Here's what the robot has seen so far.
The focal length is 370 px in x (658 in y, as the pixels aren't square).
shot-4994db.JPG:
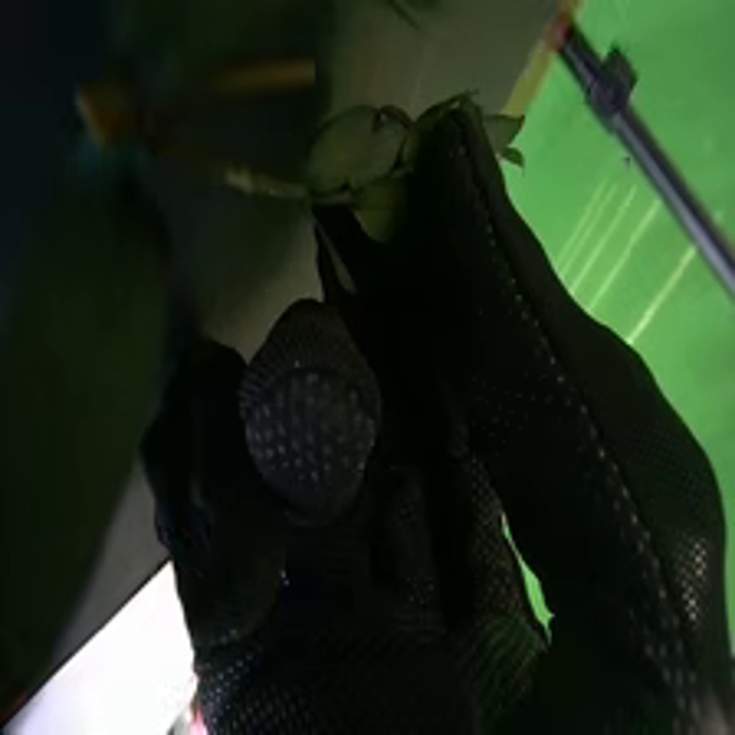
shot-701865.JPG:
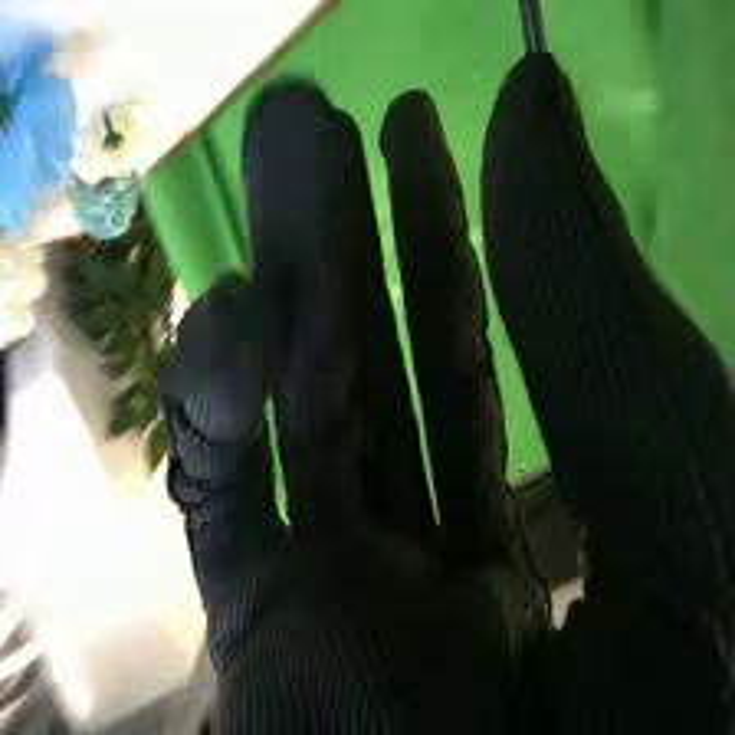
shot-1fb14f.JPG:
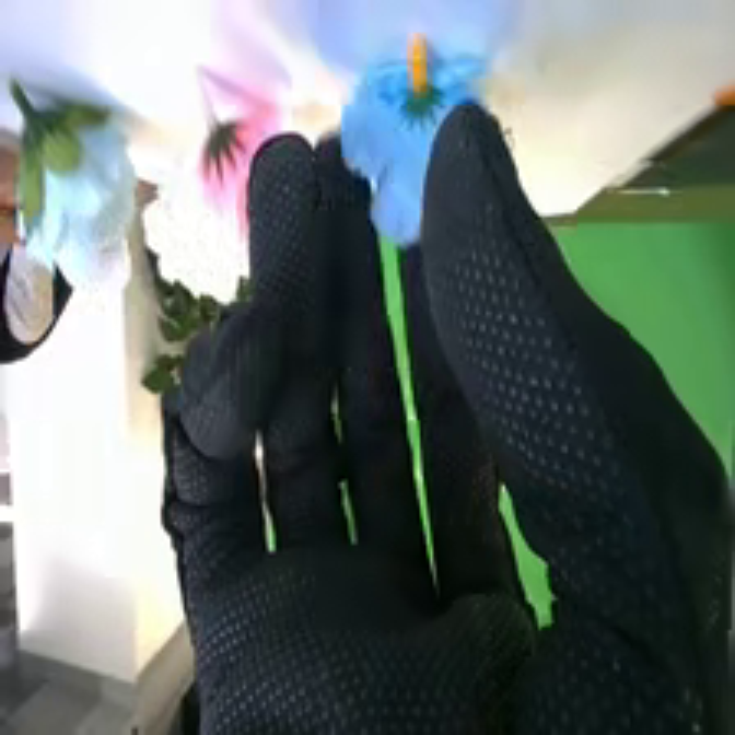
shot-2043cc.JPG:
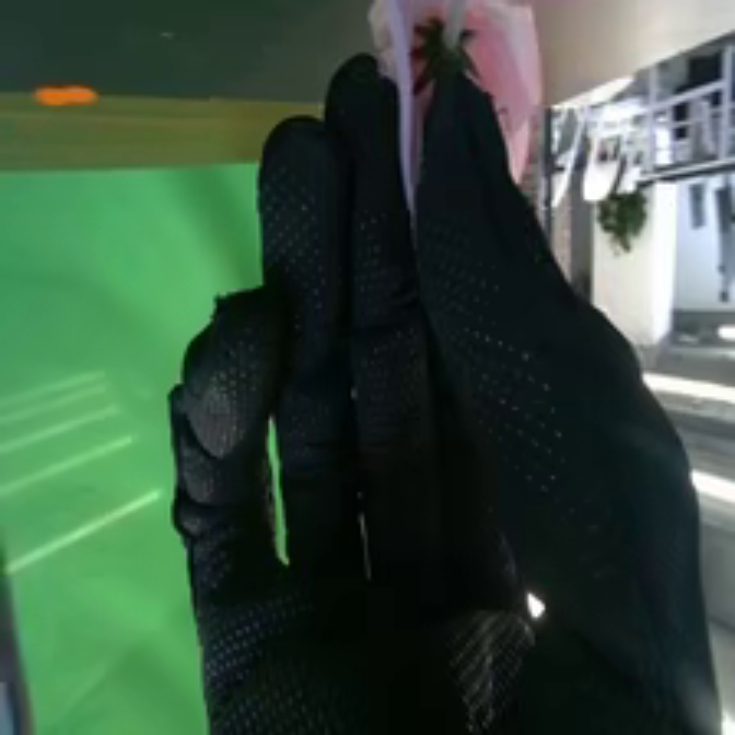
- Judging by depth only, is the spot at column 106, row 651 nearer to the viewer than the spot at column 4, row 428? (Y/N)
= N.
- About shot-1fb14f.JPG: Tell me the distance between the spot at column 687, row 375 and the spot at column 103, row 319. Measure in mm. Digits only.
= 3057
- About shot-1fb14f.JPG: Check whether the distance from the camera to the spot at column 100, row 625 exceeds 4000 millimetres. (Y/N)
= N.
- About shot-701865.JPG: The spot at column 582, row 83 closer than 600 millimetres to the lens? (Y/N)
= N.
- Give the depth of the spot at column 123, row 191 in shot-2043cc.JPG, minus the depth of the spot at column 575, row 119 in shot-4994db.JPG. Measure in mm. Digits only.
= -142
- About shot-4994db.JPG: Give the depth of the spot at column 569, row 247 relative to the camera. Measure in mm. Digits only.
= 1146
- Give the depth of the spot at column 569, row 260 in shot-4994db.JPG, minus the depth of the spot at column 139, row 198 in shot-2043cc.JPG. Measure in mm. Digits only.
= 209
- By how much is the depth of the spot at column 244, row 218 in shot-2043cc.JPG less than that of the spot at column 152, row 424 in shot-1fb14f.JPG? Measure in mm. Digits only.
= 1560
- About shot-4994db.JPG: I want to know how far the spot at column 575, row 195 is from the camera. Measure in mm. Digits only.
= 1110
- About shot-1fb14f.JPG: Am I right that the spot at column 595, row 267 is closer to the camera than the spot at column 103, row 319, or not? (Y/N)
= Y.
